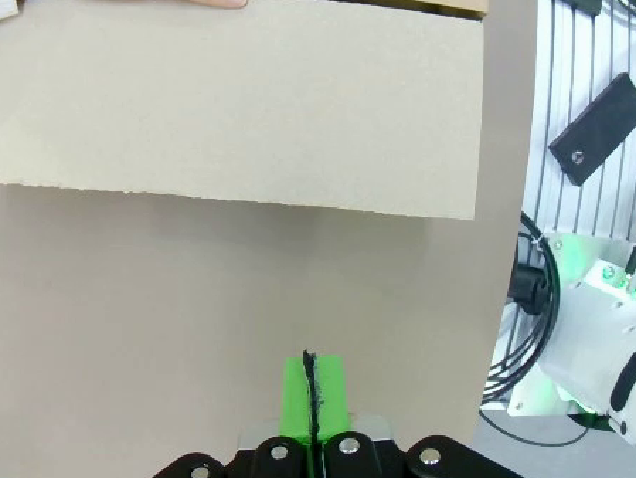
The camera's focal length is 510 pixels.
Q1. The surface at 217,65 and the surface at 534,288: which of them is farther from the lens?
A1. The surface at 534,288.

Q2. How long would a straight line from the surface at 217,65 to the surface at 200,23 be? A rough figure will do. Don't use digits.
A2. Three centimetres.

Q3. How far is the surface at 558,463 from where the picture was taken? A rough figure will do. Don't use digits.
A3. Seventy-nine centimetres.

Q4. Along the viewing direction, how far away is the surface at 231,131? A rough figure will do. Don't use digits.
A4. Twenty-eight centimetres.

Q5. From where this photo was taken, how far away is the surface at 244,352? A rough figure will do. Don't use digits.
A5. Forty-three centimetres.

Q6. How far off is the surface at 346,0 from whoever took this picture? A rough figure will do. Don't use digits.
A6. Thirty centimetres.

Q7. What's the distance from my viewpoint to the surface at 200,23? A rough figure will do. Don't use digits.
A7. Twenty-seven centimetres.

